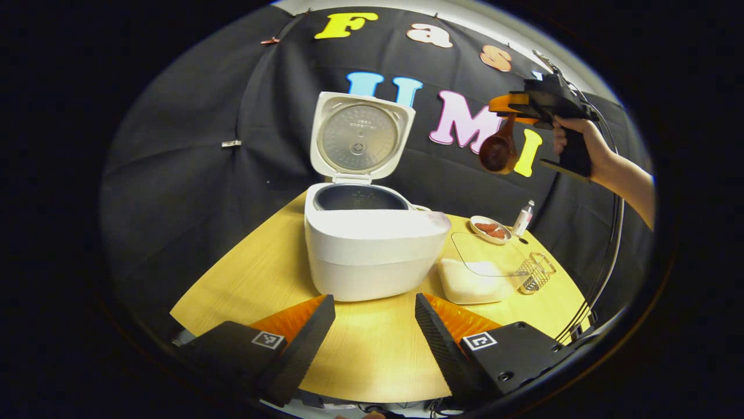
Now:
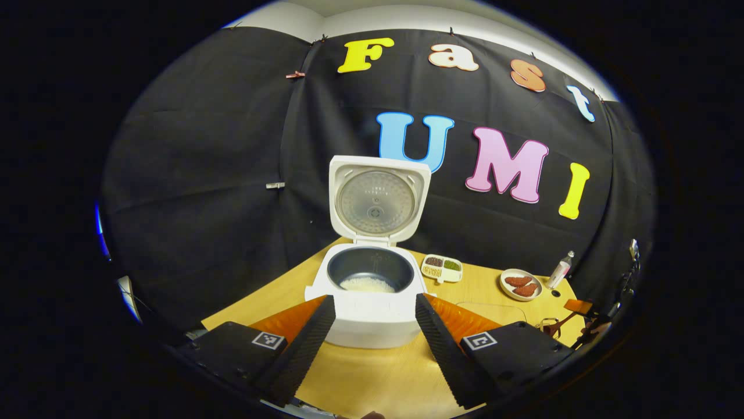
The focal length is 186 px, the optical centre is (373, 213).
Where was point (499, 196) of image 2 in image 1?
[459, 150]
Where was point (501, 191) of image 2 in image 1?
[462, 145]
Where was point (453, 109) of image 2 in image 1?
[422, 74]
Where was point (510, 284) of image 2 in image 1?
[480, 229]
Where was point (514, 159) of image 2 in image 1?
[474, 119]
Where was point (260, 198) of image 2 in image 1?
[216, 157]
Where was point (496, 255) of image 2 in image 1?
[459, 205]
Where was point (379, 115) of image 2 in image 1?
[350, 74]
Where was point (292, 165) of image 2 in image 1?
[250, 123]
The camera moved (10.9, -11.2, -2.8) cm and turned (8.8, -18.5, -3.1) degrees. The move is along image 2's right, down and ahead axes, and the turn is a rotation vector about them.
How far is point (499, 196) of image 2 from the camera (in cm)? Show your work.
In image 1: (459, 150)
Lens distortion: too large to triangulate
Estimated depth ≈ 64.0 cm
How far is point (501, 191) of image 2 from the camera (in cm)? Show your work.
In image 1: (462, 145)
Lens distortion: too large to triangulate
Estimated depth ≈ 62.5 cm
